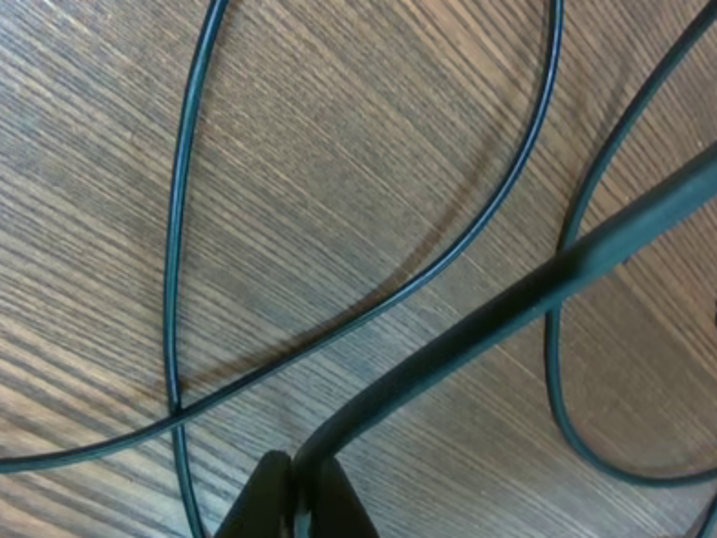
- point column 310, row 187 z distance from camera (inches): 6
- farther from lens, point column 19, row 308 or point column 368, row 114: point column 368, row 114
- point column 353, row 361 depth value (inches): 7
